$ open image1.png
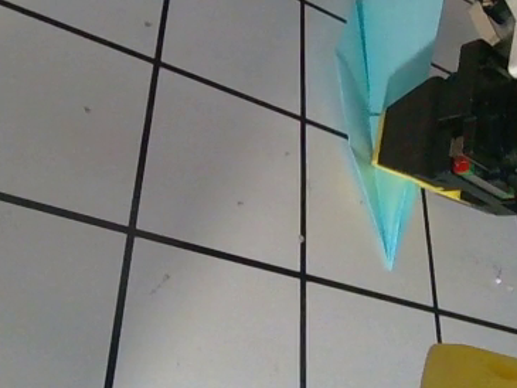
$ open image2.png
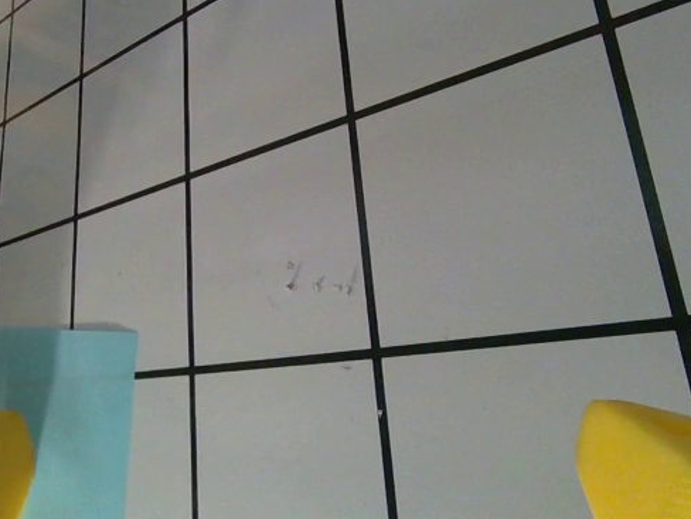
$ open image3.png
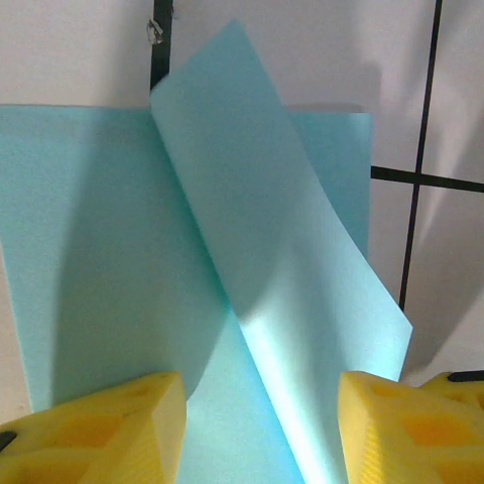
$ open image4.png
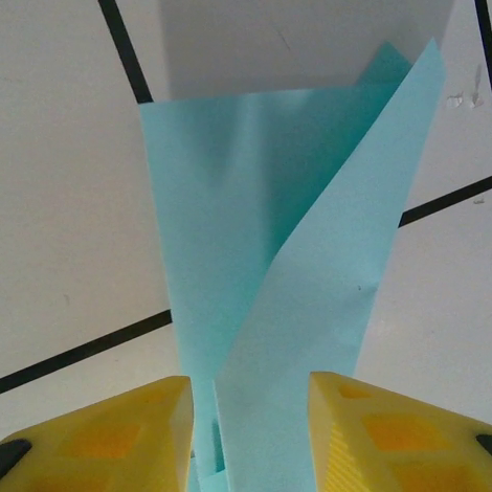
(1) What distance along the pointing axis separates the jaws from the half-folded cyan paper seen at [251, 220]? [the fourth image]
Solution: Approximately 0.036 m.
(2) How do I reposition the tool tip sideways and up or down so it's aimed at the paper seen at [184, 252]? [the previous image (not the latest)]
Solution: 0.017 m left, 0.031 m up.
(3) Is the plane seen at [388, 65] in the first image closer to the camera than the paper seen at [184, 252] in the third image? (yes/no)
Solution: No.
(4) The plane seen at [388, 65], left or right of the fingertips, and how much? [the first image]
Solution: 0.126 m right.
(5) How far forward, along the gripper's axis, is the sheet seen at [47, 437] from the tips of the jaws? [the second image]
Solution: Approximately 0.172 m.
